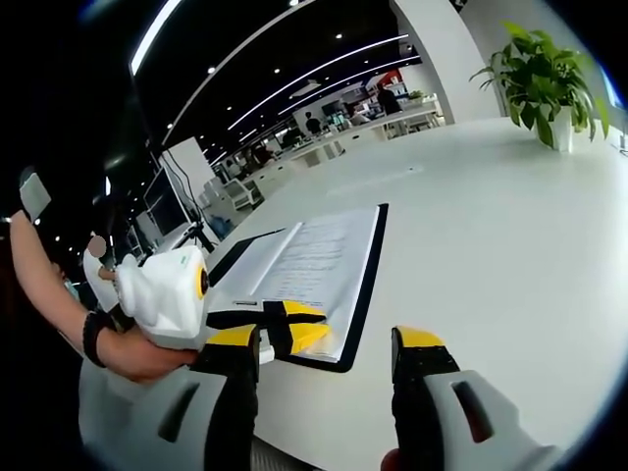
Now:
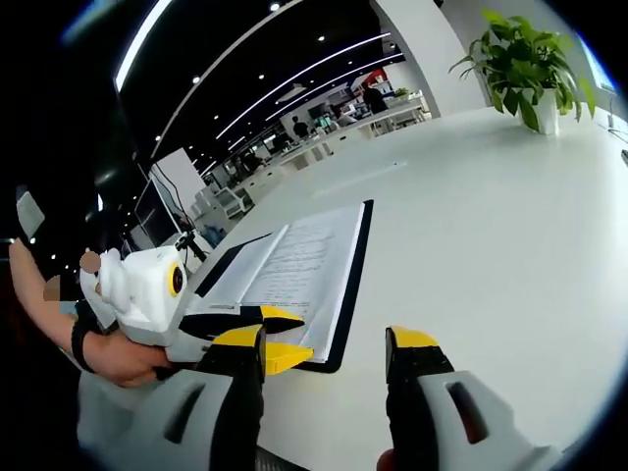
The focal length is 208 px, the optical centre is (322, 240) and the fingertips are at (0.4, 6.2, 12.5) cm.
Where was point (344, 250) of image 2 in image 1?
[359, 252]
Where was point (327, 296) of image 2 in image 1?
[341, 296]
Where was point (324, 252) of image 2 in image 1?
[338, 253]
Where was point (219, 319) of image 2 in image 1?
[242, 315]
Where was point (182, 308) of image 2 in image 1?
[206, 307]
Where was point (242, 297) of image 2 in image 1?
[253, 293]
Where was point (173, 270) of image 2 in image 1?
[200, 273]
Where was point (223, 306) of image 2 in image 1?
[246, 302]
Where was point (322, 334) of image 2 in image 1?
[336, 333]
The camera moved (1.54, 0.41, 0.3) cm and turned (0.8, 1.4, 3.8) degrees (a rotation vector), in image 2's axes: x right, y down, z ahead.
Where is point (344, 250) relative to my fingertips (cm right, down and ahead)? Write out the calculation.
Same point in image 1: (359, 252)
Lens distortion: small
Corrected for the turn = (359, 252) rotated by (-0.8, -1.4, -3.8) degrees = (355, 253)
Parallax in x = 355 - 344 = 11 px
Pixels from centre = 355 - 322 = 33 px
Depth = (focal length * move right - pixels from centre * move ahead) / parallax = (208 * 1.54 - 33 * 0.3) / 11 = (320.32 - 9.9) / 11 = 310.42 / 11 = 28.2 cm
Right of the camera = (x - centre x) * depth / focal length = (344 - 322) * 28.2 / 208 = 3.0 cm
Down from the camera = (y - centre y) * depth / focal length = (250 - 240) * 28.2 / 208 = 1.4 cm
Offset = (right, down, depth) - fingertips = (3.0, 1.4, 28.2) - (0.4, 6.2, 12.5) = (2.6, -4.8, 15.7) cm
If I closed now, would that point be between the fingertips? no
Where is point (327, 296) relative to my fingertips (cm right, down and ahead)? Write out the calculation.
Same point in image 1: (341, 296)
Lens distortion: small
Corrected for the turn = (341, 296) rotated by (-0.8, -1.4, -3.8) degrees = (340, 298)
Parallax in x = 340 - 327 = 13 px
Pixels from centre = 340 - 322 = 18 px
Depth = (focal length * move right - pixels from centre * move ahead) / parallax = (208 * 1.54 - 18 * 0.3) / 13 = (320.32 - 5.4) / 13 = 314.92 / 13 = 24.2 cm
Right of the camera ≈ 0.6 cm
Down from the camera ≈ 6.8 cm
Offset = (right, down, depth) - fingertips = (0.6, 6.8, 24.2) - (0.4, 6.2, 12.5) = (0.2, 0.6, 11.7) cm
If I closed now, would that point be between the fingertips? no
